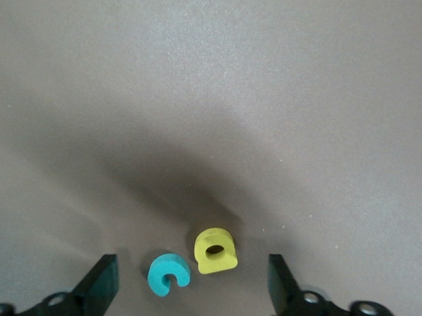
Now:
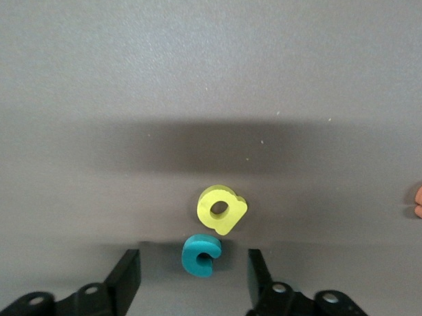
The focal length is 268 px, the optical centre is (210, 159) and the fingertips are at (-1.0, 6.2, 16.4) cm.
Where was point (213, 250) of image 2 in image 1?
[181, 275]
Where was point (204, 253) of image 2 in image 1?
[172, 274]
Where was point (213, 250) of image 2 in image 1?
[182, 276]
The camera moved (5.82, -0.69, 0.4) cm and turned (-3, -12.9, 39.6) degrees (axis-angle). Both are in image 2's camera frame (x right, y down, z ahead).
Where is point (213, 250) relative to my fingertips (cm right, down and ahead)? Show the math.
Same point in image 1: (181, 275)
Lens distortion: small
Without the rotation = (181, 275) rotated by (3, 12.9, -39.6) degrees = (314, 235)
Parallax in x = 314 - 213 = 101 px
Pixels from centre = 314 - 210 = 104 px
Depth = (focal length × move right - pixels from centre × move ahead) / parallax = (268 × 5.82 - 104 × 0.4) / 101 = (1559.76 - 41.6) / 101 = 1518.16 / 101 = 15.0 cm
Right of the camera = (x - centre x) × depth / focal length = (213 - 210) × 15.0 / 268 = 0.2 cm
Down from the camera = (y - centre y) × depth / focal length = (250 - 159) × 15.0 / 268 = 5.1 cm
From the fingertips = (right, down, depth) - fingertips = (0.2, 5.1, 15.0) - (-1.0, 6.2, 16.4) = (1.2, -1.1, -1.4) cm
If I closed now, would that point be between the fingertips? maybe
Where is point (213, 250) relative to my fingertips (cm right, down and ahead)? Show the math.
Same point in image 1: (182, 276)
Lens distortion: small
Without the rotation = (182, 276) rotated by (3, 12.9, -39.6) degrees = (316, 235)
Parallax in x = 316 - 213 = 103 px
Pixels from centre = 316 - 210 = 106 px
Depth = (focal length × move right - pixels from centre × move ahead) / parallax = (268 × 5.82 - 106 × 0.4) / 103 = (1559.76 - 42.4) / 103 = 1517.36 / 103 = 14.7 cm
Right of the camera = (x - centre x) × depth / focal length = (213 - 210) × 14.7 / 268 = 0.2 cm
Down from the camera = (y - centre y) × depth / focal length = (250 - 159) × 14.7 / 268 = 5.0 cm
From the fingertips = (right, down, depth) - fingertips = (0.2, 5.0, 14.7) - (-1.0, 6.2, 16.4) = (1.2, -1.2, -1.7) cm
If I closed now, would that point be between the fingertips? maybe
